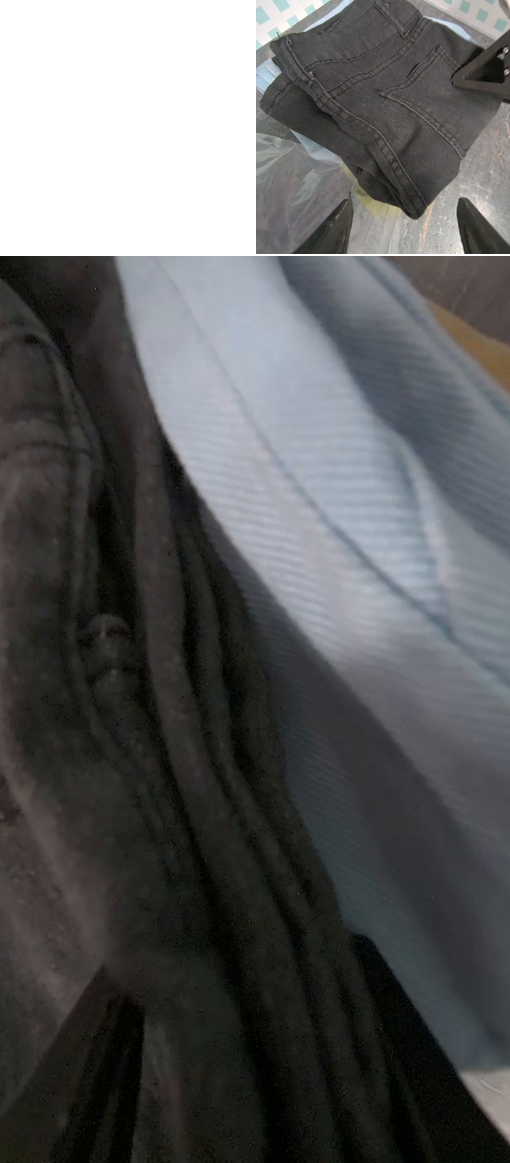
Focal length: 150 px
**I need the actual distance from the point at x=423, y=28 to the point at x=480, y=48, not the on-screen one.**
8.6 centimeters

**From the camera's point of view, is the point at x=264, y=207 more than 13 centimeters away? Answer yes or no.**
yes

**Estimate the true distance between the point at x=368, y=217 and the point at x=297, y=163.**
16.3 centimeters

